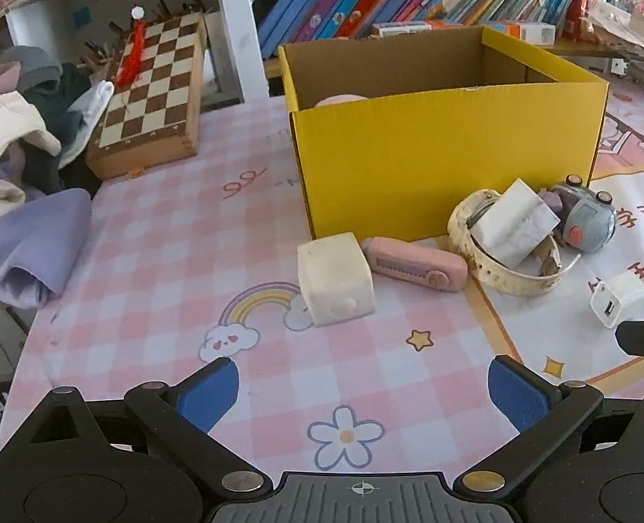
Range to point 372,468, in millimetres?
190 millimetres
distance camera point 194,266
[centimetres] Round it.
33 centimetres
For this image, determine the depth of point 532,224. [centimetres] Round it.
24 centimetres
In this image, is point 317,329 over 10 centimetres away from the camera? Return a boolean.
true
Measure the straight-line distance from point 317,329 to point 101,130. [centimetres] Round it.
41 centimetres
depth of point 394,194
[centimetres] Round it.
28 centimetres
